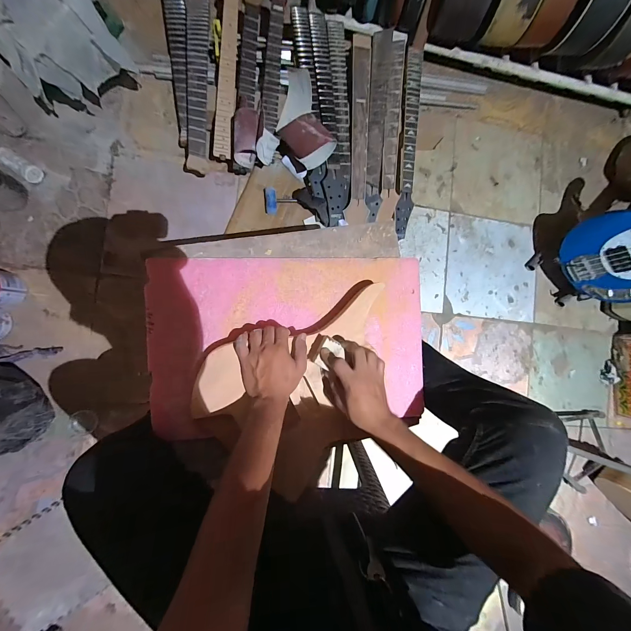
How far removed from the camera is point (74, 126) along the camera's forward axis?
2.769ft

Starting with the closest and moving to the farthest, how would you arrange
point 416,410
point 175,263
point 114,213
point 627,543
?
point 175,263 → point 416,410 → point 114,213 → point 627,543

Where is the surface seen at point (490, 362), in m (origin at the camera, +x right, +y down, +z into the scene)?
(0.684, 0.184, 1.054)

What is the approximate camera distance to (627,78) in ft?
3.26

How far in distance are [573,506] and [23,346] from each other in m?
2.04

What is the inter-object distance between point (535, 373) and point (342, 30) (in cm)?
141.5

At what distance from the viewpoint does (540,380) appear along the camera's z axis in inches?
42.35

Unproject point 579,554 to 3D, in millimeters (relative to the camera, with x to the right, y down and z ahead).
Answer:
(1174, 1063, 1199)

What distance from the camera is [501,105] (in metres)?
1.09

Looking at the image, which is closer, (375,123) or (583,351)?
(375,123)

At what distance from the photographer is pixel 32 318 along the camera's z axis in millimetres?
819

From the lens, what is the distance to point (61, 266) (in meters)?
0.82

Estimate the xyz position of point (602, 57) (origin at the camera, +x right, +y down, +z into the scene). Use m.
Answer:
(0.973, -0.877, 0.916)

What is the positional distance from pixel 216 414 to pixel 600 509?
1583 mm

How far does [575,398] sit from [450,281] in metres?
0.71

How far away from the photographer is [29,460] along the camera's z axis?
80.7cm

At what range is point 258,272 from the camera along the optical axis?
51.8 centimetres

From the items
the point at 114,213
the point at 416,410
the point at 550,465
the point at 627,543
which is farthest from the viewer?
the point at 627,543

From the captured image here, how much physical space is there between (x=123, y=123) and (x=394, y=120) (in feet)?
2.91

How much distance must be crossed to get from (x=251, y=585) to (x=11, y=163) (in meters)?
1.21

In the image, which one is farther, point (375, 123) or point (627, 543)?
point (627, 543)

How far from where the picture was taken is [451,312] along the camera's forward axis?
1037mm

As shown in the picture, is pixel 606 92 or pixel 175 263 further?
pixel 606 92
